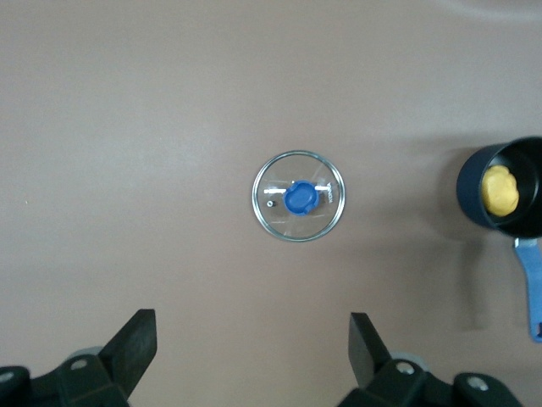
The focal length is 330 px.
[request] 150 cm — is the point at column 483, row 288 closer than that to the camera?
[reply] Yes.
[request] what is distance between the point at column 389, row 23 and the point at column 483, row 288
Measure in cm. Reply in plain English.
[reply] Measured in 3D, the distance from the point at column 389, row 23 to the point at column 483, row 288 is 53.1 cm.
[request] Would you say the point at column 315, row 139 lies more than 40 cm from where the camera is?
[reply] Yes.
[request] Let me know whether the point at column 26, row 180 is farther from the camera than 40 cm.
[reply] Yes.
